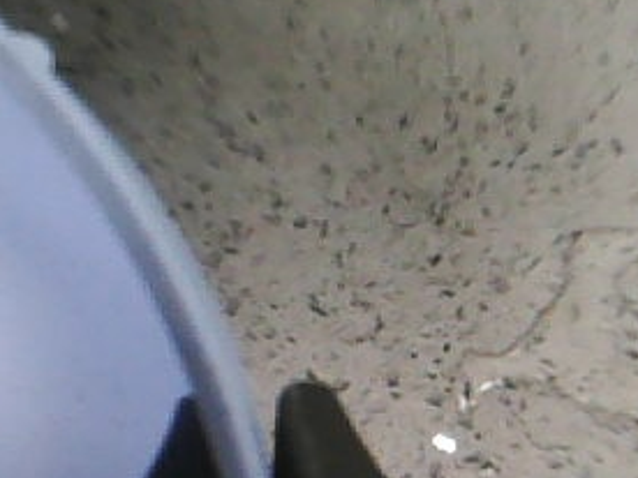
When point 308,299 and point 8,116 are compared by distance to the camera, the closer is point 8,116.
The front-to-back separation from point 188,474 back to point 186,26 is 108 millimetres.
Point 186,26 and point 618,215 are 83 millimetres apart.
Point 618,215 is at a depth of 195 millimetres.
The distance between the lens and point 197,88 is 203 millimetres.
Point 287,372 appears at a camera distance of 201 millimetres.
